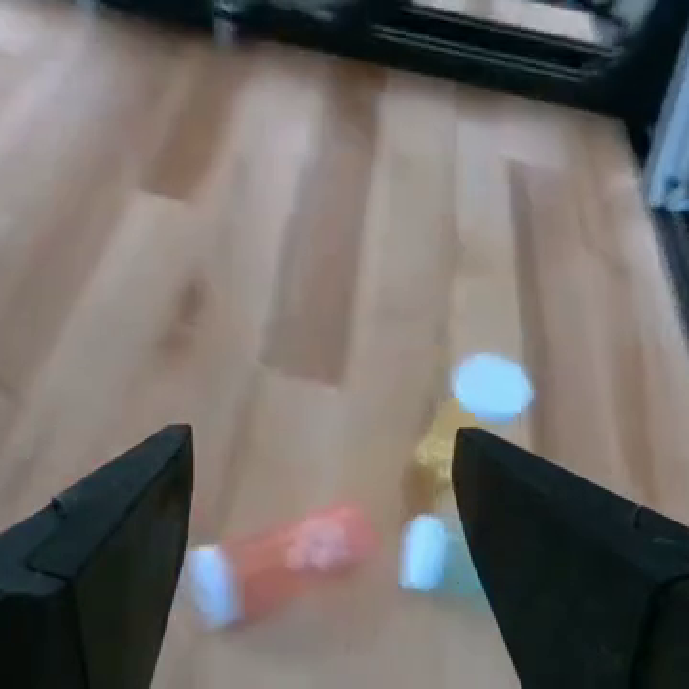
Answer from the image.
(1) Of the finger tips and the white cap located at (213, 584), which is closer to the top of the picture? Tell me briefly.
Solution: The finger tips are closer to the top edge than the white cap located at (213, 584).
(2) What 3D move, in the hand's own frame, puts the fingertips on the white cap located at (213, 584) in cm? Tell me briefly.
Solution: Should be 3.3 centimeters to the left, 9.2 centimeters down and 7.4 centimeters forward.
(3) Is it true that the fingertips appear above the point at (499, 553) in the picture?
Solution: Yes.
